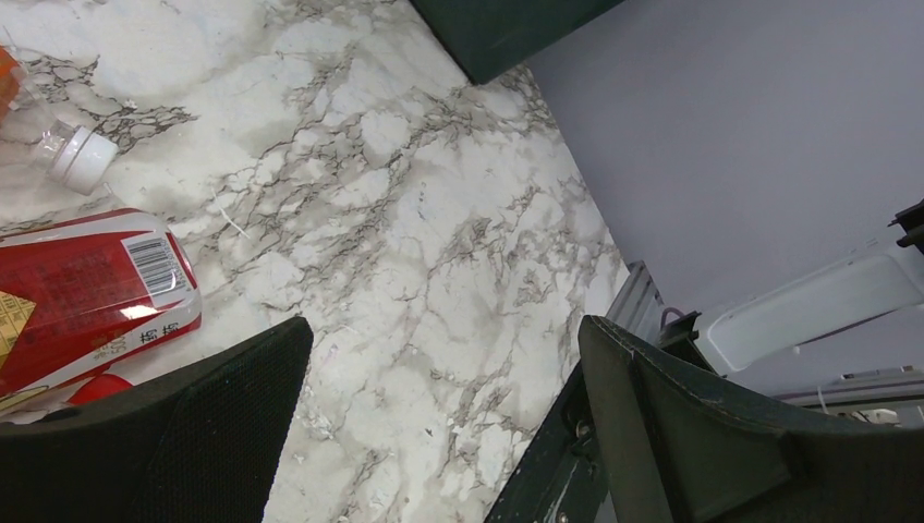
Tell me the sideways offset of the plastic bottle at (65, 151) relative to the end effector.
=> 17.6 cm left, roughly.
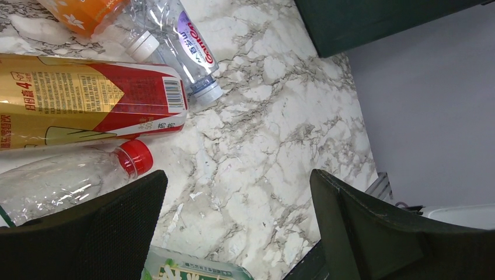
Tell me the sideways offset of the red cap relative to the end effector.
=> 9.1 cm left, roughly.
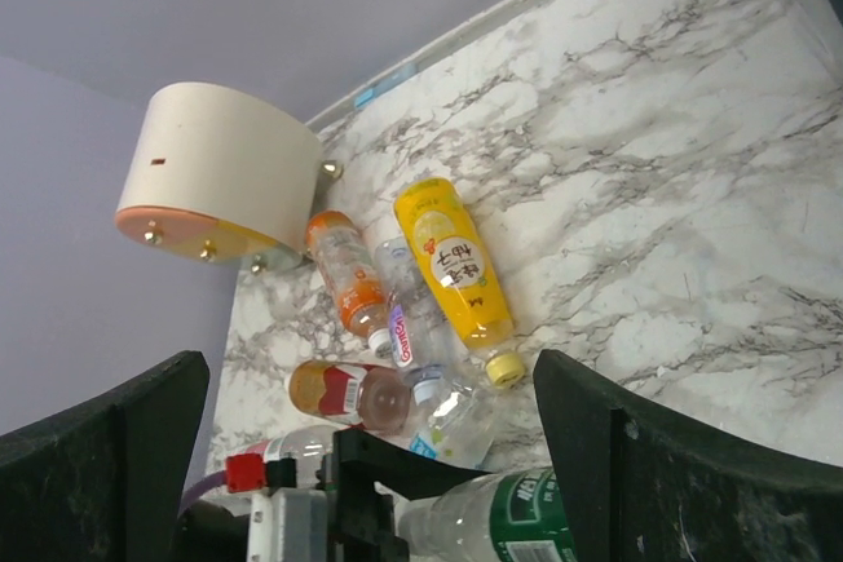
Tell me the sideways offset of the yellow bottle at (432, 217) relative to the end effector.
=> 4.8 cm right, roughly.
